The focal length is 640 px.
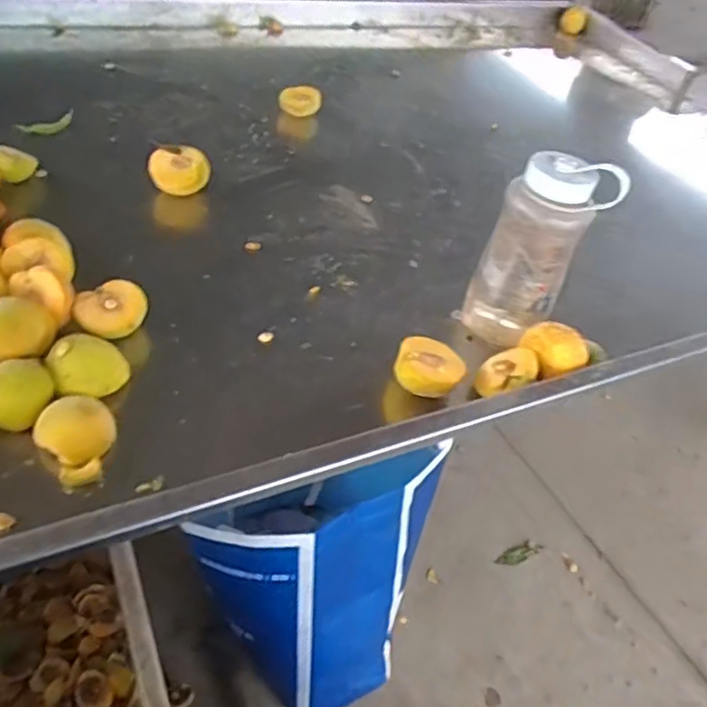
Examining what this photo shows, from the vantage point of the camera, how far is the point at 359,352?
0.656 meters

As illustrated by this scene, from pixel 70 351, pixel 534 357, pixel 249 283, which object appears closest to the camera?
pixel 70 351

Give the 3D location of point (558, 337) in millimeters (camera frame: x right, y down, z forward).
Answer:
(202, -16, 632)

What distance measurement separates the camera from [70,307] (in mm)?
591

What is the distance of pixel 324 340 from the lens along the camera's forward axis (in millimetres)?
662

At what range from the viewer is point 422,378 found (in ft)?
1.953

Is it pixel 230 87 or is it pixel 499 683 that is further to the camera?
pixel 230 87

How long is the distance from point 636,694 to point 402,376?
566 millimetres

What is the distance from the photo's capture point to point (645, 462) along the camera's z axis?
1.102 meters

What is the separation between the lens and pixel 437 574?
0.895 m

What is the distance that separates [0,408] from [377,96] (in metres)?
0.806

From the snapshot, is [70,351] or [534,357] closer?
[70,351]

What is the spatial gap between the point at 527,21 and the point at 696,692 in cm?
133.5

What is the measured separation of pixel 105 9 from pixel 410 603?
3.522 feet

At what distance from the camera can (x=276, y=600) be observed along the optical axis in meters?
0.631

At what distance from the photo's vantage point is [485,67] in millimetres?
1209

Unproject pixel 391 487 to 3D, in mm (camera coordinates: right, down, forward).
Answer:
(38, 132, 630)

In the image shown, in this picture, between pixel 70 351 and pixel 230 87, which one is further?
pixel 230 87

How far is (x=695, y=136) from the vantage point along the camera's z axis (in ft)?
3.918

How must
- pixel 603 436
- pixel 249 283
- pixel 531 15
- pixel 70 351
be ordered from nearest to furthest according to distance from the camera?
pixel 70 351, pixel 249 283, pixel 603 436, pixel 531 15

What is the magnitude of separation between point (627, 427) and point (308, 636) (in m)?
0.729

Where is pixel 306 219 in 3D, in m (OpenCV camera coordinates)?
(-0.060, -0.171, 0.816)

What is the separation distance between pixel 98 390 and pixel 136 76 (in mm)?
664
